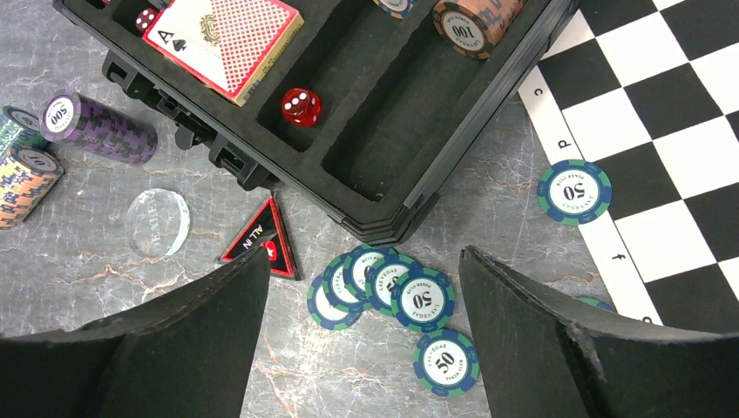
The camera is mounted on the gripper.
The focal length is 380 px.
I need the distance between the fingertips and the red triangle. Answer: 5.7 inches.
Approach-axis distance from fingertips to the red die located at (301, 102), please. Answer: 4.2 inches.
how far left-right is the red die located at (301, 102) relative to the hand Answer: 1.5 inches left.
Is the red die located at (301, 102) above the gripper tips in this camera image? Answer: Yes.
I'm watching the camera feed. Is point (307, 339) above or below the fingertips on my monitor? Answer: Below.
